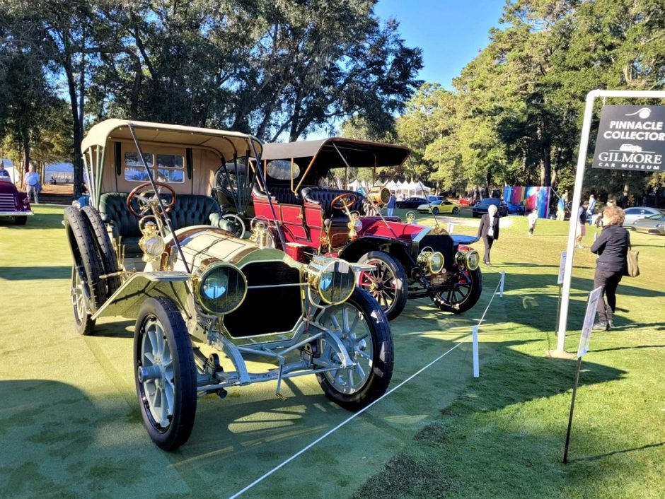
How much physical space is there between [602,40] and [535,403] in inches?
1303

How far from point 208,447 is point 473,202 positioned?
162 ft

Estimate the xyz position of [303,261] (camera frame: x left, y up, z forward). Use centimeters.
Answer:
(48, -19, 736)

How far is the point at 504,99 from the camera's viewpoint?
34.5 meters

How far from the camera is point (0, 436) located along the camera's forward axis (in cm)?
280

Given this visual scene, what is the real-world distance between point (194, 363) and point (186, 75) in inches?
748

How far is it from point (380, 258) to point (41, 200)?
24.2 meters

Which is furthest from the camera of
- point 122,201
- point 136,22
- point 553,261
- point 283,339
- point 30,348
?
point 136,22

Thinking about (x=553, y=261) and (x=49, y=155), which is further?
(x=49, y=155)

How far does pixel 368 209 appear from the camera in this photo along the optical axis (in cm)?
809

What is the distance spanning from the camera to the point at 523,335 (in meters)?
5.54

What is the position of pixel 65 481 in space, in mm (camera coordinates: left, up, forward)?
(1424, -1239, 2420)

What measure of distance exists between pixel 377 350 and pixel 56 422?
2.19 m

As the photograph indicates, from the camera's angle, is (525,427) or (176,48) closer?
(525,427)

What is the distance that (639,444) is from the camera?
10.2 feet

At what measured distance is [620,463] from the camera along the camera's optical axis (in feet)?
9.32

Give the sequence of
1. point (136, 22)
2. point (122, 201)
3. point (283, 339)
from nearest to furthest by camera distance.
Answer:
point (283, 339)
point (122, 201)
point (136, 22)

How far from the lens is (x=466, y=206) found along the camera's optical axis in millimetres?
45312

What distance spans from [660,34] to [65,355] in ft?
110

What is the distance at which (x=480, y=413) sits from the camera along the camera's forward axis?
11.3 feet

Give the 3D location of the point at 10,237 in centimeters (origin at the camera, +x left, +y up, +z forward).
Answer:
(765, 29, 1080)

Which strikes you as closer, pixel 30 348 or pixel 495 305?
pixel 30 348

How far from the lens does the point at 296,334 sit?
3.37 meters
